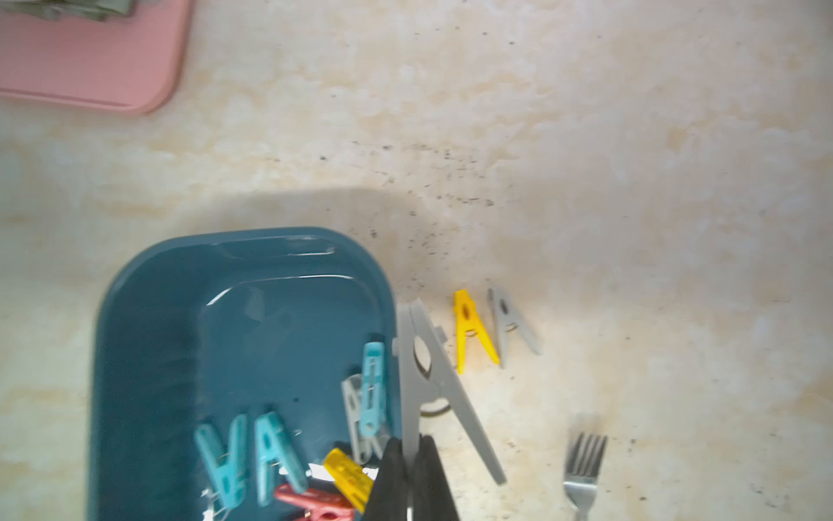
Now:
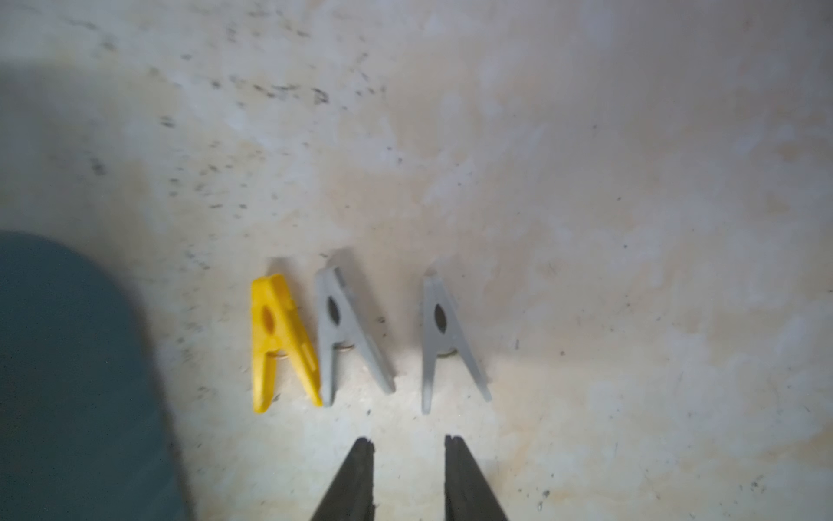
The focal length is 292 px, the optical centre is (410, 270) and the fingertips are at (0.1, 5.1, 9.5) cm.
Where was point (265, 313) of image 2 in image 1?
[464, 308]
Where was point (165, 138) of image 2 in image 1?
[410, 220]
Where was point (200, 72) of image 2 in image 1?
[432, 192]
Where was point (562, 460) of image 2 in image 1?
[640, 414]
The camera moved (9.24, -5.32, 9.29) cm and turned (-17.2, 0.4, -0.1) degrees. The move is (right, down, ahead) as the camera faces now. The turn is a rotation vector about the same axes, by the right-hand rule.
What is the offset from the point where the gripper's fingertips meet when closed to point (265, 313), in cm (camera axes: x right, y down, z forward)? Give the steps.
Match in image 1: (464, 308)
Lens distortion: small
Corrected for the turn = (464, 308) rotated by (17.2, -0.4, 0.1) degrees = (462, 220)
Shift in x = 462 - 265 = 197 px
Pixels from centre = 462 - 410 = 52 px
Depth = (focal length * move right - pixels from centre * move ahead) / shift = (292 * 9.24 - 52 * 9.29) / 197 = (2698.08 - 483.08) / 197 = 2215 / 197 = 11.2 cm
Right of the camera ≈ -5.6 cm
Down from the camera ≈ 1.5 cm
From the fingertips = (right, down, depth) - fingertips = (-5.6, 1.5, 11.2) - (0.1, 5.1, 9.5) = (-5.7, -3.6, 1.7) cm
Between the fingers? no
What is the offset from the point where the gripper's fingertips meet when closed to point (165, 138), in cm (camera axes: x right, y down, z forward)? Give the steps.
Match in image 1: (410, 220)
Lens distortion: small
Corrected for the turn = (410, 220) rotated by (17.2, -0.4, 0.1) degrees = (408, 122)
Shift in x = 408 - 165 = 243 px
Pixels from centre = 408 - 410 = -2 px
Depth = (focal length * move right - pixels from centre * move ahead) / shift = (292 * 9.24 - (-2) * 9.29) / 243 = (2698.08 - (-18.58)) / 243 = 2716.66 / 243 = 11.2 cm
Right of the camera ≈ -9.5 cm
Down from the camera ≈ -4.8 cm
From the fingertips = (right, down, depth) - fingertips = (-9.5, -4.8, 11.2) - (0.1, 5.1, 9.5) = (-9.6, -9.9, 1.7) cm
Between the fingers? no
